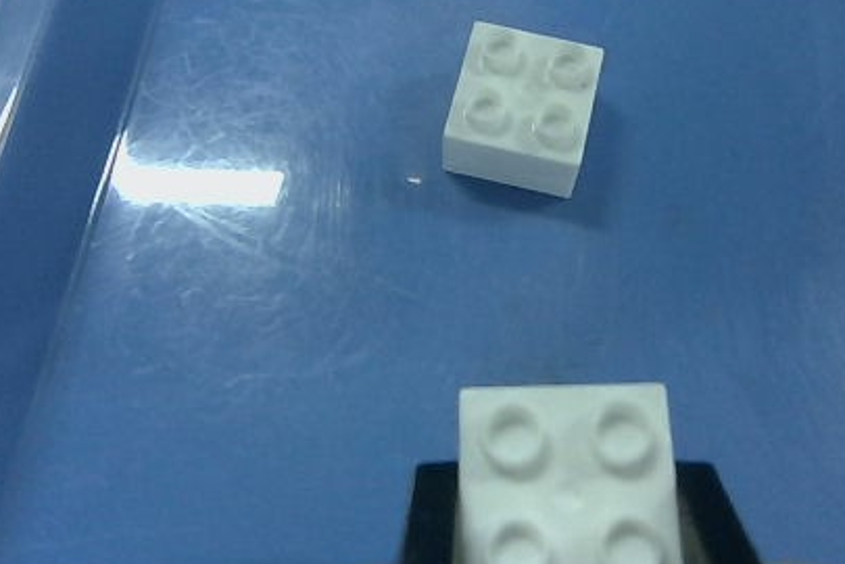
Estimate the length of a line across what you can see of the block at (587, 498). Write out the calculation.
Physical size ≈ 3.1 cm
Edges: (460, 501), (675, 497)
Size in the image = √((675 - 460)² + (501 - 497)²) = 215 px
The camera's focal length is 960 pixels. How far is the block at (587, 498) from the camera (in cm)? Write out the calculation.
Distance from the camera = focal length · physical size / size in the image = 960 · 3.1 / 215 = 13.8 cm
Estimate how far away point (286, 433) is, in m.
0.207
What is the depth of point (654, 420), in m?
0.143
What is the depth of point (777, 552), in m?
0.202
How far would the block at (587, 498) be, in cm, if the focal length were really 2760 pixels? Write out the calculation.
Distance from the camera = focal length · physical size / size in the image = 2760 · 3.1 / 215 = 39.8 cm
